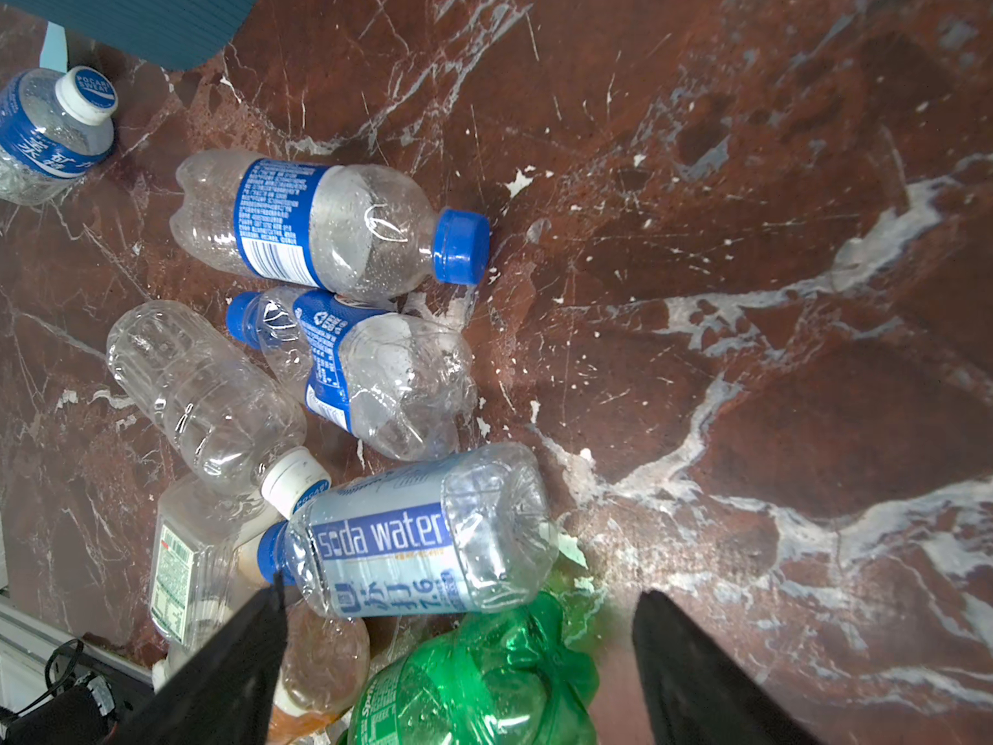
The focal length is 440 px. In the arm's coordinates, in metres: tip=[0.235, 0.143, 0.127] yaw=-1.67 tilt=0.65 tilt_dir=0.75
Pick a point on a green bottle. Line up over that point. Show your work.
Green bottle: pixel (493, 684)
Going straight down, the gripper lands at: (580, 465)
Offset right in the image ≈ -0.019 m
Offset up in the image ≈ -0.068 m
Image right, in the arm's axes = (cos(yaw), sin(yaw)) = (cos(-1.67), sin(-1.67)) = (-0.099, -0.995)
Image up, in the arm's axes = (-sin(yaw), cos(yaw)) = (0.995, -0.099)
Move = offset right × image right + offset up × image up = -0.019 × (-0.099, -0.995) + (-0.068) × (0.995, -0.099) = (-0.066, 0.026) m
Target = tip + move = (0.235, 0.143) + (-0.066, 0.026) = (0.169, 0.169) m
Length of the move = √((-0.066)² + 0.026²) = 0.071 m
Lined up to begin with (within 0.02 m)? 0.071 ≥ 0.02, so no
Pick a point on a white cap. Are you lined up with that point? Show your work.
White cap: pixel (83, 88)
Going straight down, the gripper lands at: (580, 465)
Offset right in the image ≈ -0.335 m
Offset up in the image ≈ 0.220 m
Image right, in the arm's axes = (cos(yaw), sin(yaw)) = (cos(-1.67), sin(-1.67)) = (-0.099, -0.995)
Image up, in the arm's axes = (-sin(yaw), cos(yaw)) = (0.995, -0.099)
Move = offset right × image right + offset up × image up = -0.335 × (-0.099, -0.995) + 0.220 × (0.995, -0.099) = (0.252, 0.312) m
Target = tip + move = (0.235, 0.143) + (0.252, 0.312) = (0.487, 0.455) m
Length of the move = √(0.252² + 0.312²) = 0.401 m
Lined up (within 0.02 m)? 0.401 ≥ 0.02, so no
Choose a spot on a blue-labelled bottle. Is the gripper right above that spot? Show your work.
Blue-labelled bottle: pixel (342, 228)
Going straight down, the gripper lands at: (580, 465)
Offset right in the image ≈ -0.088 m
Offset up in the image ≈ 0.098 m
Image right, in the arm's axes = (cos(yaw), sin(yaw)) = (cos(-1.67), sin(-1.67)) = (-0.099, -0.995)
Image up, in the arm's axes = (-sin(yaw), cos(yaw)) = (0.995, -0.099)
Move = offset right × image right + offset up × image up = -0.088 × (-0.099, -0.995) + 0.098 × (0.995, -0.099) = (0.106, 0.078) m
Target = tip + move = (0.235, 0.143) + (0.106, 0.078) = (0.341, 0.221) m
Length of the move = √(0.106² + 0.078²) = 0.132 m
Lined up (within 0.02 m)? 0.132 ≥ 0.02, so no
